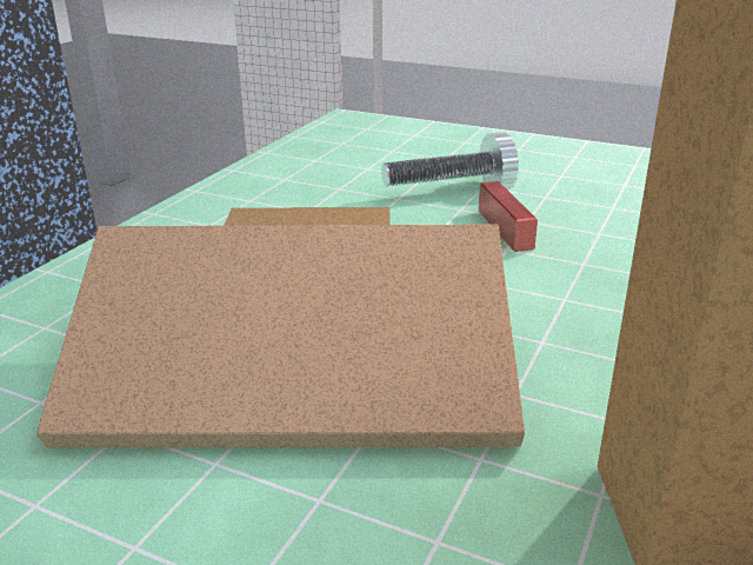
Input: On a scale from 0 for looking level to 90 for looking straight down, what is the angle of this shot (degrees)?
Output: 28
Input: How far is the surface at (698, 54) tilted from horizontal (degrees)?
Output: 90
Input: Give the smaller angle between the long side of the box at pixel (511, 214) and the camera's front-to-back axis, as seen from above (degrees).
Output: 13
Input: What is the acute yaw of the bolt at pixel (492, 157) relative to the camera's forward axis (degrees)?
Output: 73
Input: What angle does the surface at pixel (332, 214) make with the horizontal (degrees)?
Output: 0
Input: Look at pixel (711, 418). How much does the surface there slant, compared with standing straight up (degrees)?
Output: 0
